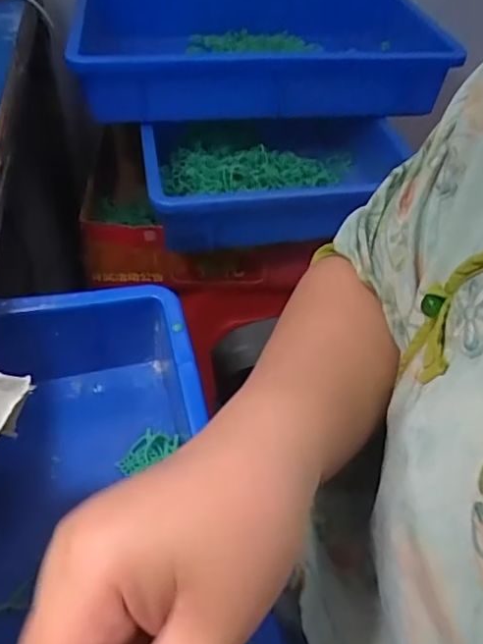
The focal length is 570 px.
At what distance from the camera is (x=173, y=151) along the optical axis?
694 mm

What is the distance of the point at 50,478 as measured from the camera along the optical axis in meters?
0.369

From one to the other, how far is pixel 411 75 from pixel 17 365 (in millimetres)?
507

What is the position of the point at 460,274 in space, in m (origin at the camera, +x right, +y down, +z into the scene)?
(0.088, -0.019, 0.225)

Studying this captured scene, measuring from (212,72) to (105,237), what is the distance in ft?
0.686

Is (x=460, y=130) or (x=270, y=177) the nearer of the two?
(x=460, y=130)

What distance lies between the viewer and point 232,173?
646 mm

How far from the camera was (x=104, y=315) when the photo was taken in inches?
15.38

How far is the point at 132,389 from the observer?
1.397 feet

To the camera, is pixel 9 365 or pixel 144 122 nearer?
pixel 9 365

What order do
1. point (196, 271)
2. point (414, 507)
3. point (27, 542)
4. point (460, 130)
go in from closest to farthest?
1. point (414, 507)
2. point (460, 130)
3. point (27, 542)
4. point (196, 271)

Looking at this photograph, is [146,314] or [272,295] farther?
[272,295]

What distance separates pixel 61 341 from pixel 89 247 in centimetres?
25.6

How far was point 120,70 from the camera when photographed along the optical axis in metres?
0.573

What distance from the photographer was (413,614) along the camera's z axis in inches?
8.31

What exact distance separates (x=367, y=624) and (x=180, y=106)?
1.729ft

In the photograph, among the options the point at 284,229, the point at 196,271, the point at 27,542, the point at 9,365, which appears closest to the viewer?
the point at 27,542

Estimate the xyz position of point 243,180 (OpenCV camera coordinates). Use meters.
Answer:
(0.003, -0.165, 0.652)

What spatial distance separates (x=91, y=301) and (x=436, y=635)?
0.275m

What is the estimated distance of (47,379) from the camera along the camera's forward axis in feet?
1.355

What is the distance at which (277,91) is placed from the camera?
606 millimetres

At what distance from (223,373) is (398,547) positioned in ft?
0.853

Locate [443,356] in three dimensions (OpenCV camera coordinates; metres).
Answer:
(0.078, 0.013, 0.219)
